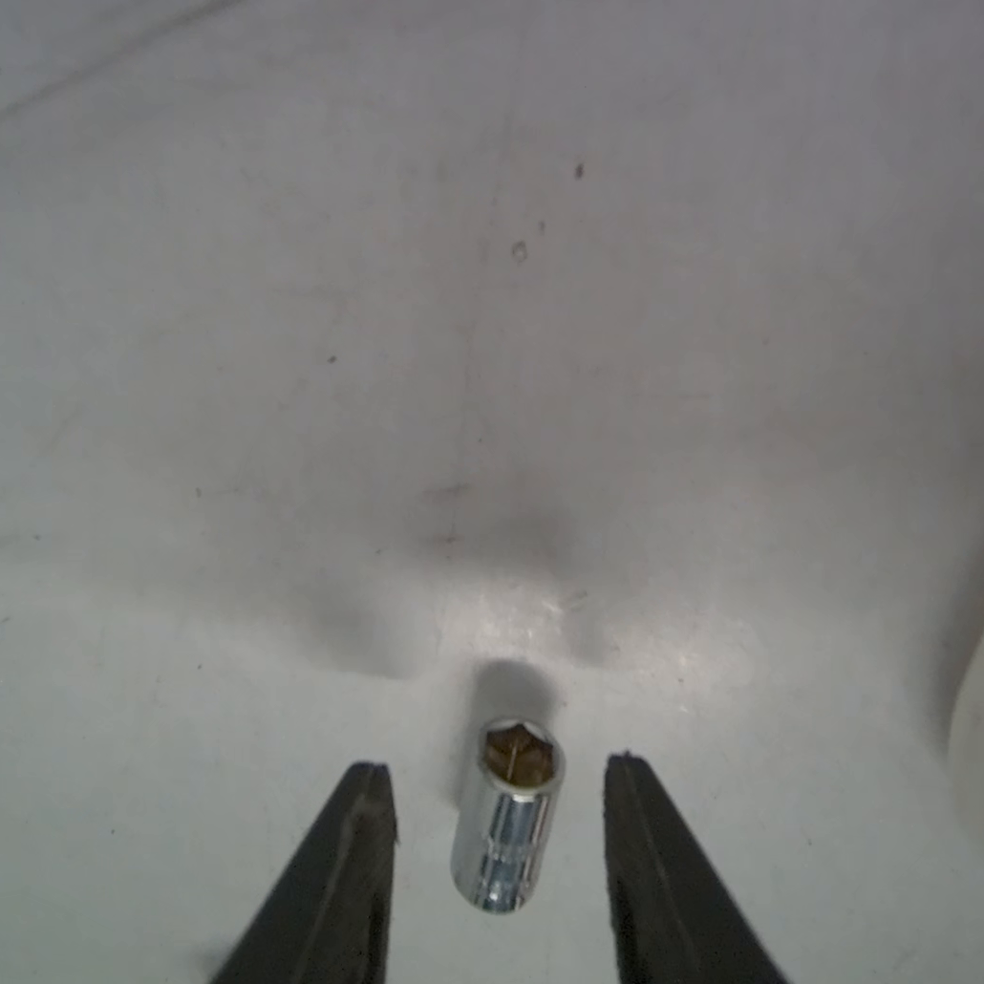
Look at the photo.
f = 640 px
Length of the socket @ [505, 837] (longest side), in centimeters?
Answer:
3.1
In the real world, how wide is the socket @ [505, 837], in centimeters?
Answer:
1.6
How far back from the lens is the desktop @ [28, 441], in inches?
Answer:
3.7
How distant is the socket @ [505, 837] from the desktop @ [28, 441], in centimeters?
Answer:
9.5
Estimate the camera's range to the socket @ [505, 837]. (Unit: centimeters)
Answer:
10.6
